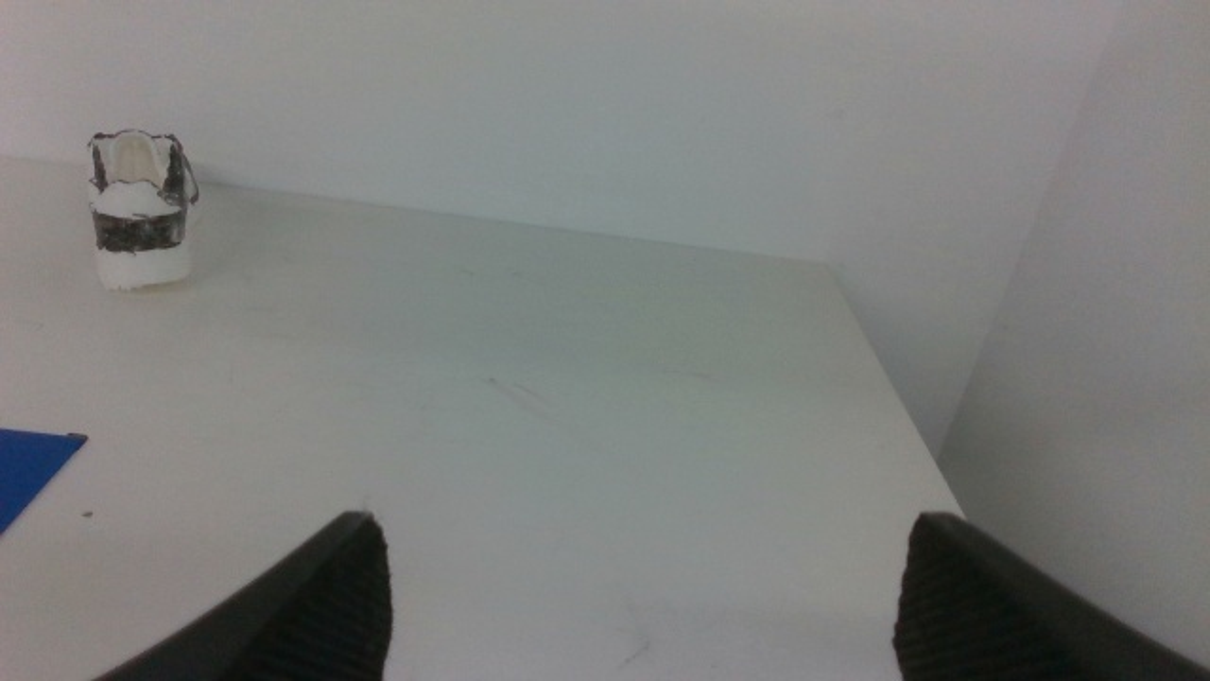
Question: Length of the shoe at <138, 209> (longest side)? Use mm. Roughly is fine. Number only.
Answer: 85

